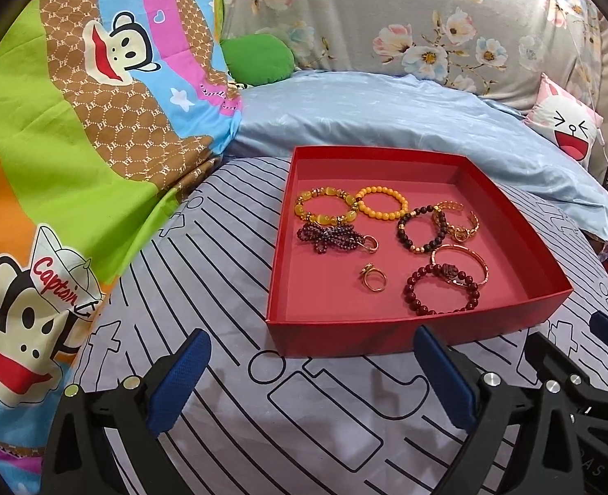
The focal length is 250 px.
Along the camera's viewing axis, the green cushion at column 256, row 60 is 78.6cm out.
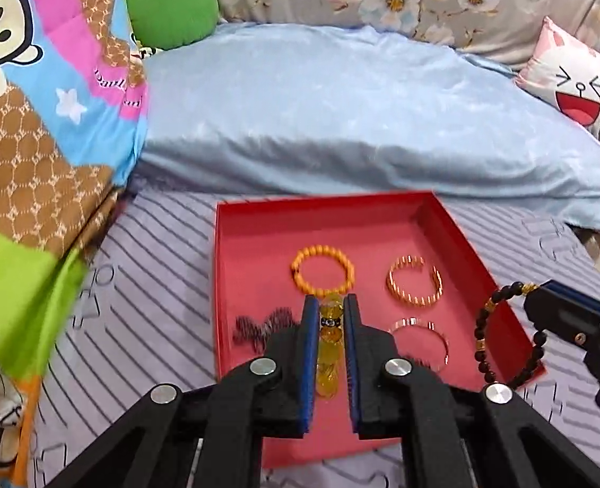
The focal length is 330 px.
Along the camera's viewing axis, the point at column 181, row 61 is 67.6cm out.
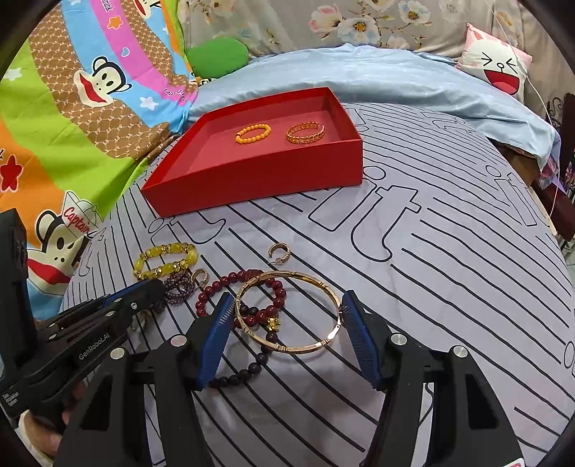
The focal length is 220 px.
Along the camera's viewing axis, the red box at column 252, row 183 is 20.6cm out.
